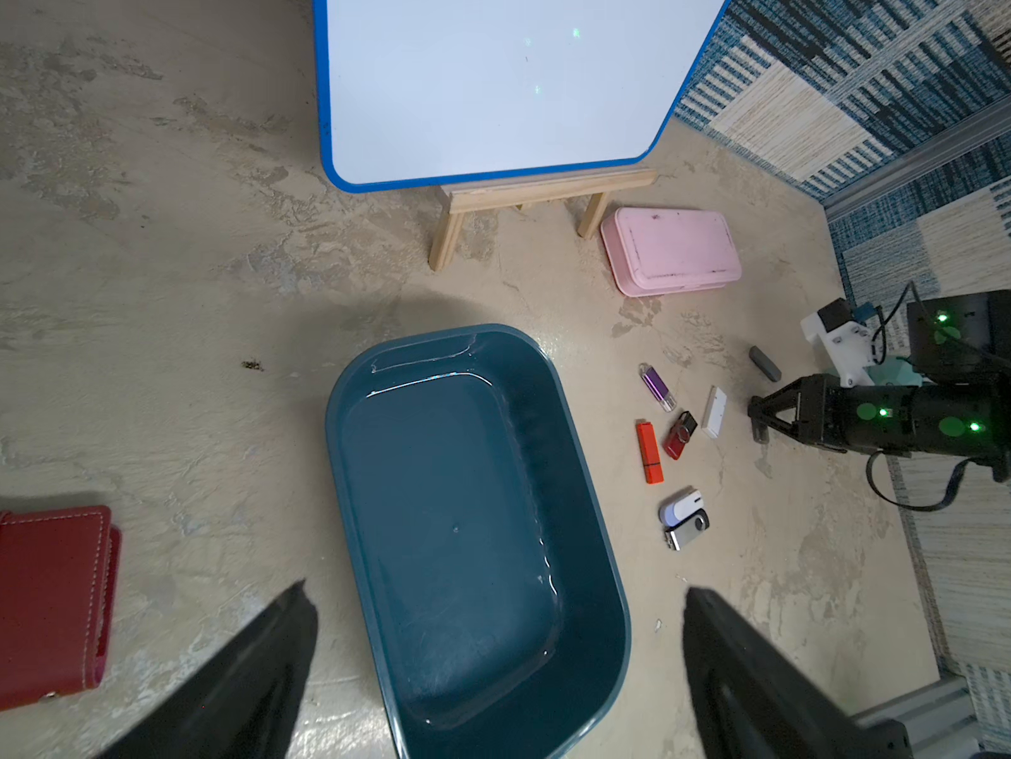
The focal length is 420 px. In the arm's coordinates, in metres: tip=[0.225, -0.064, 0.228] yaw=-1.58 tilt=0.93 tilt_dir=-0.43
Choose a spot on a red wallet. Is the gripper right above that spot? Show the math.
Red wallet: at (15, 575)
Going straight down, the gripper lands at: (368, 567)
Gap right in the picture ≈ -0.148 m
Gap up in the picture ≈ -0.001 m
Picture right, in the arm's axes = (cos(yaw), sin(yaw)) = (cos(-1.58), sin(-1.58)) = (-0.009, -1.000)
Picture up, in the arm's axes = (-sin(yaw), cos(yaw)) = (1.000, -0.009)
Move = gap right × picture right + gap up × picture up = -0.148 × (-0.009, -1.000) + (-0.001) × (1.000, -0.009) = (0.000, 0.148) m
Goal = tip + move = (0.225, -0.064) + (0.000, 0.148) = (0.225, 0.084) m
Length of the move = √(0.000² + 0.148²) = 0.148 m
Lined up (within 0.02 m)? 0.148 ≥ 0.02, so no
